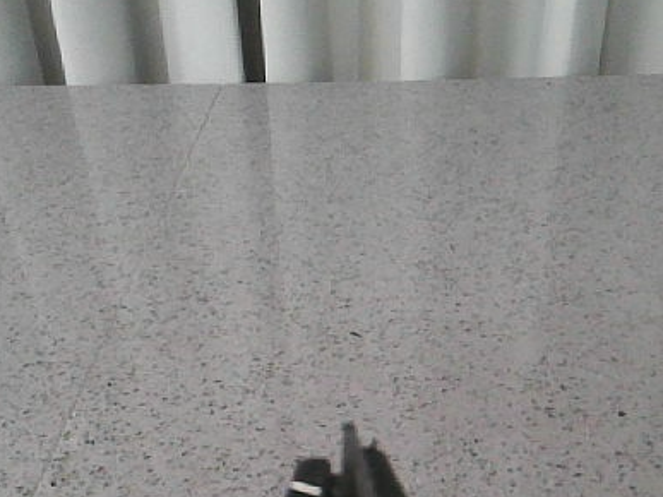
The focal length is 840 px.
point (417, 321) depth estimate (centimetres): 41.3
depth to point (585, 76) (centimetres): 69.5
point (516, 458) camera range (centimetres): 33.1
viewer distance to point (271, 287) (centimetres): 44.3
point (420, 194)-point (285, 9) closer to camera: point (420, 194)
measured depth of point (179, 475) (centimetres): 32.9
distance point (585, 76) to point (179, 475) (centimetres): 50.7
